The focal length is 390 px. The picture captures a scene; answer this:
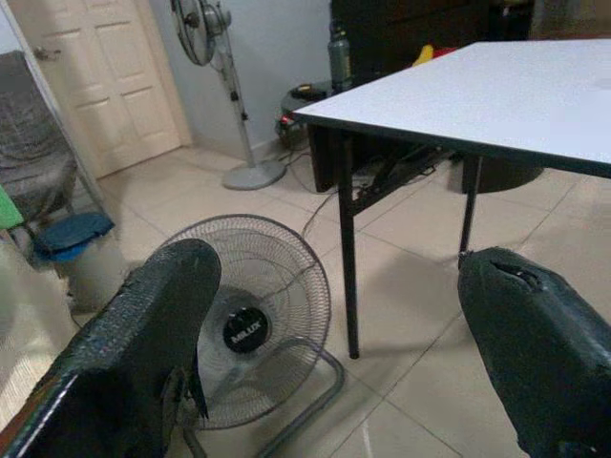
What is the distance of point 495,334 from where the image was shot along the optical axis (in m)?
0.08

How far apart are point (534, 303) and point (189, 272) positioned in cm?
6.7

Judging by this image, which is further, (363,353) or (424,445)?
(363,353)

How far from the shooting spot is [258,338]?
0.76 m

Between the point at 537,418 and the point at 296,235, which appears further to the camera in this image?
the point at 296,235

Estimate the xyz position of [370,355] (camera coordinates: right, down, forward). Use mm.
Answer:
(162, 324, 1022)

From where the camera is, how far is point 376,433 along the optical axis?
857 mm

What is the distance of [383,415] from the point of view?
88.7cm

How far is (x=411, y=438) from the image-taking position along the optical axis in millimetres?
838

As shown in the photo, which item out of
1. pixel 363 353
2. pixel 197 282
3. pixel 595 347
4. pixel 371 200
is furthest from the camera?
pixel 363 353

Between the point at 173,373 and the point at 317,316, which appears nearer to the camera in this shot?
the point at 173,373

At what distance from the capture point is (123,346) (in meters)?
0.06

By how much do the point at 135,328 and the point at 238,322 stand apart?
70.1 cm

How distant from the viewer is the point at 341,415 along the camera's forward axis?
0.90m

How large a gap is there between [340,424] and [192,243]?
2.986 ft

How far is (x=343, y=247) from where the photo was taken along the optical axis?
0.82m

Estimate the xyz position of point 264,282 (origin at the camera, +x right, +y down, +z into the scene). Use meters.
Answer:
(-0.092, 0.107, 0.812)

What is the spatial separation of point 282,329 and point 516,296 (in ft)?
2.61

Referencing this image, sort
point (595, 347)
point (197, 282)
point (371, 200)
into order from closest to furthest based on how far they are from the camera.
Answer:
point (595, 347), point (197, 282), point (371, 200)

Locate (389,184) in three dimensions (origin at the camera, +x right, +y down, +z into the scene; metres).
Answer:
(0.170, -0.099, 0.820)

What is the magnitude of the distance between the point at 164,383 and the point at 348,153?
0.69 meters

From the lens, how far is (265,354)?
0.80 m

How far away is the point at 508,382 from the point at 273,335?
0.75 m
